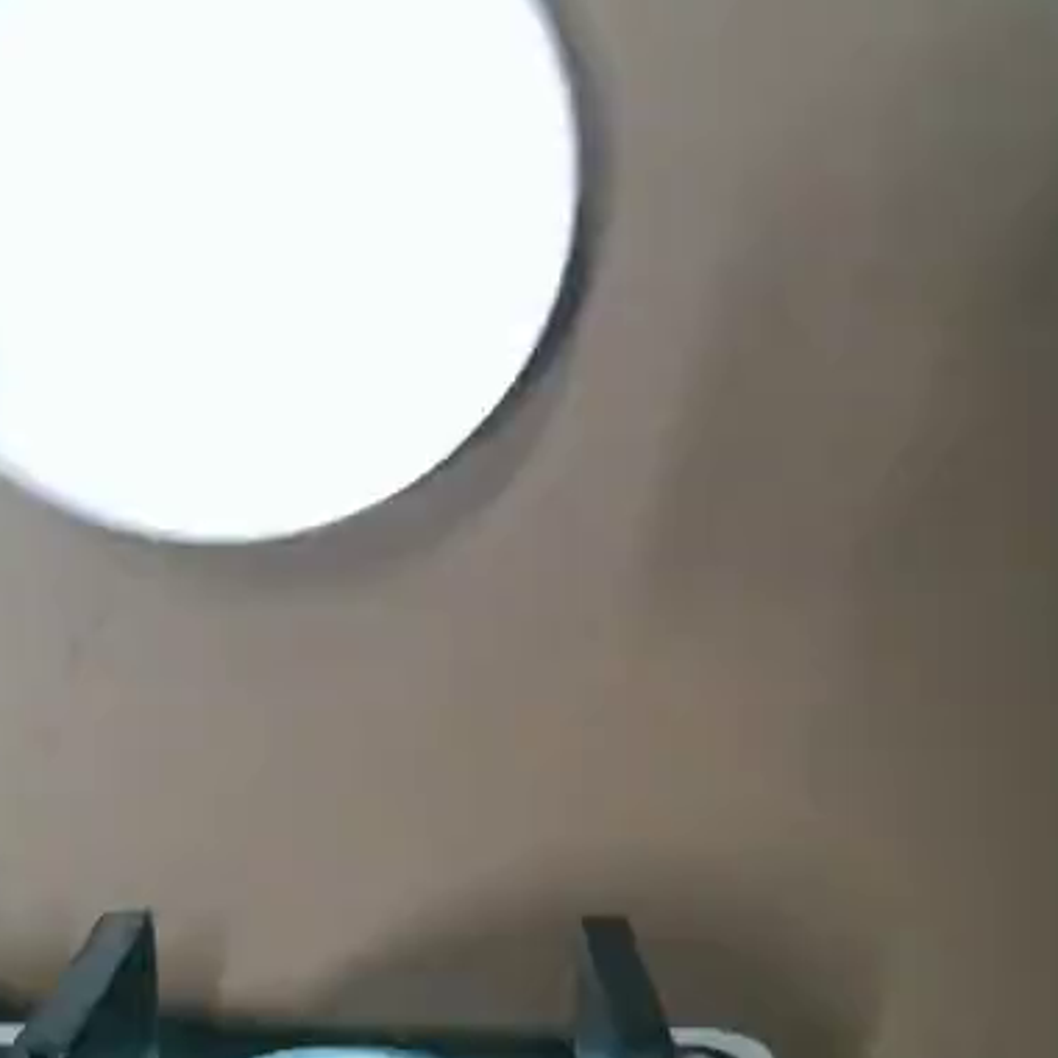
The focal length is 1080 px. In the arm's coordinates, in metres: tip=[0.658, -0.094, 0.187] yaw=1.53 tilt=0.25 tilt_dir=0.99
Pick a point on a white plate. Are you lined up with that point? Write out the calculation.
White plate: at (201, 199)
Going straight down, the gripper lands at: (276, 617)
Offset right in the picture ≈ -0.016 m
Offset up in the picture ≈ 0.119 m
Picture right, in the arm's axes = (cos(yaw), sin(yaw)) = (cos(1.53), sin(1.53)) = (0.041, 0.999)
Picture up, in the arm's axes = (-sin(yaw), cos(yaw)) = (-0.999, 0.041)
Move = offset right × picture right + offset up × picture up = -0.016 × (0.041, 0.999) + 0.119 × (-0.999, 0.041) = (-0.120, -0.011) m
Target = tip + move = (0.658, -0.094) + (-0.120, -0.011) = (0.538, -0.105) m
Length of the move = √((-0.120)² + (-0.011)²) = 0.121 m
Lined up (within 0.02 m)? 0.121 ≥ 0.02, so no
